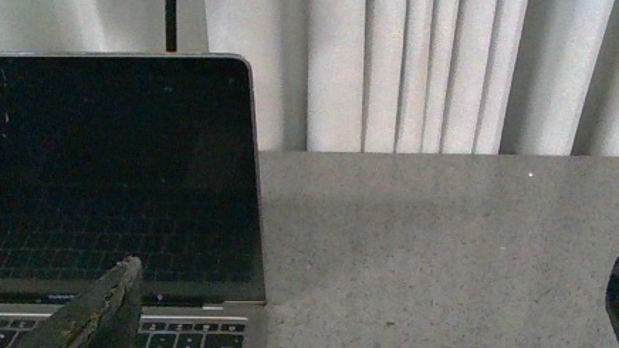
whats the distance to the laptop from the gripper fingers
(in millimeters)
306 millimetres.
